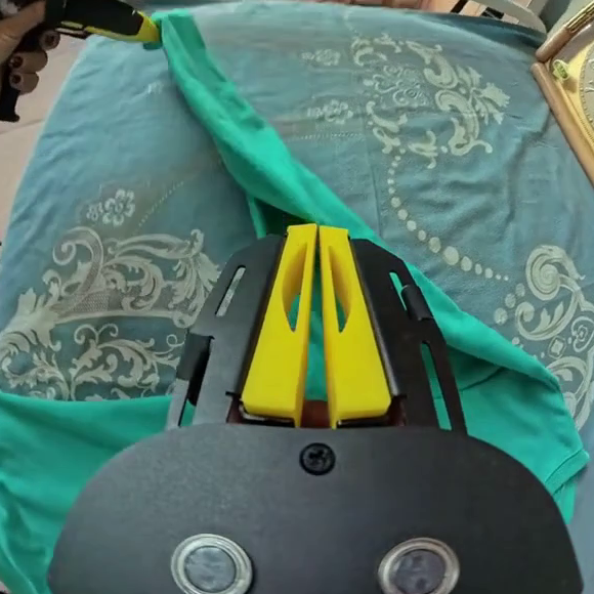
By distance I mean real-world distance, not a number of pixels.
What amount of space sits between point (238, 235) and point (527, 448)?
36.7 centimetres

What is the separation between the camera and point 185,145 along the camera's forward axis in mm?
264

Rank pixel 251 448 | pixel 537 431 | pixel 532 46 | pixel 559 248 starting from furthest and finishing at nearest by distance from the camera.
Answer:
1. pixel 532 46
2. pixel 559 248
3. pixel 537 431
4. pixel 251 448

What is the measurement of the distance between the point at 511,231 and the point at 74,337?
0.47 m

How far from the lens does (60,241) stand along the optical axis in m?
0.24

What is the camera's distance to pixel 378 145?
0.28m

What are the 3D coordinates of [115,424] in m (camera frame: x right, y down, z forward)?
(-0.150, 0.112, 0.205)

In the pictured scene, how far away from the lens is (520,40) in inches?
12.40

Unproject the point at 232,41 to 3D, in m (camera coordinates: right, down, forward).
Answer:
(-0.101, -0.352, 0.294)

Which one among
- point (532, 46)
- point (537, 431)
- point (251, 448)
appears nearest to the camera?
point (251, 448)

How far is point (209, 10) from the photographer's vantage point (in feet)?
1.00

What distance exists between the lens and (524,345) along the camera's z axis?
24.5 centimetres

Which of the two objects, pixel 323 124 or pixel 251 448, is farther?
pixel 323 124

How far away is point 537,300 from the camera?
9.98 inches

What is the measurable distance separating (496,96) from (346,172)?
1.037ft

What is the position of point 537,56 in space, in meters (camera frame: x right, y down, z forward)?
(0.467, -0.436, 0.290)

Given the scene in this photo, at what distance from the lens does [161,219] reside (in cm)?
25.1

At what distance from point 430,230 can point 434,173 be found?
7.4cm

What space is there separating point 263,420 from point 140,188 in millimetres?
276

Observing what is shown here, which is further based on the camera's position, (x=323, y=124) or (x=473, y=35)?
(x=473, y=35)

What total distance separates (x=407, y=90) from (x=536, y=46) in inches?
17.51

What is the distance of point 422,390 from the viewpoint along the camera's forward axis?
0.07 metres
